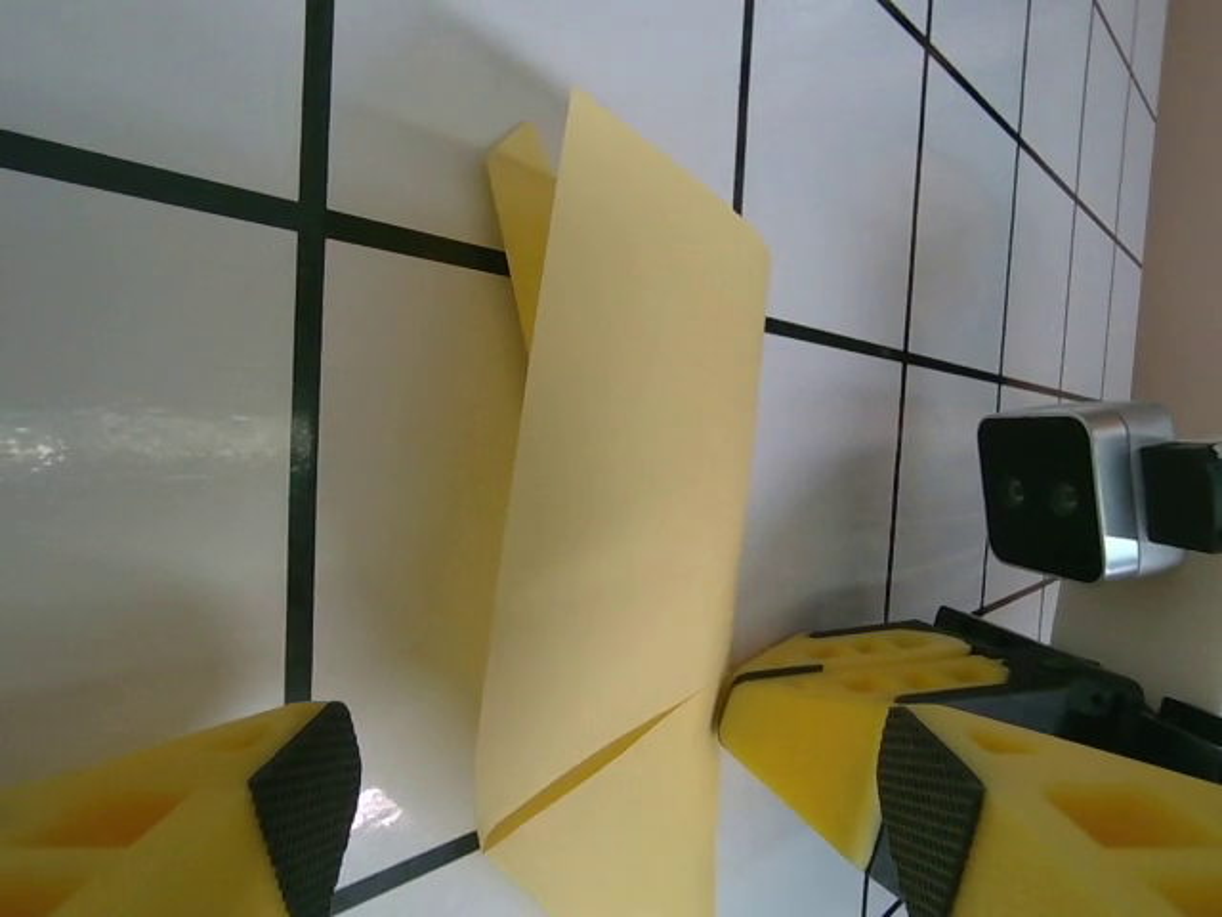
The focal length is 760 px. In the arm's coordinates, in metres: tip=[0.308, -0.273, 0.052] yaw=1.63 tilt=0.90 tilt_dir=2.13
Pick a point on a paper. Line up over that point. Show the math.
Paper: at (638, 272)
Going straight down, the gripper lands at: (424, 661)
Error right in the image ≈ 0.040 m
Error up in the image ≈ 0.066 m
Image right, in the arm's axes = (cos(yaw), sin(yaw)) = (cos(1.63), sin(1.63)) = (-0.059, 0.998)
Image up, in the arm's axes = (-sin(yaw), cos(yaw)) = (-0.998, -0.059)
Move = error right * image right + error up * image up = 0.040 * (-0.059, 0.998) + 0.066 * (-0.998, -0.059) = (-0.068, 0.036) m
Goal = tip + move = (0.308, -0.273) + (-0.068, 0.036) = (0.240, -0.237) m
Length of the move = sqrt((-0.068)^2 + 0.036^2) = 0.077 m
Lined up already (within 0.02 m)? 0.077 >= 0.02, so no
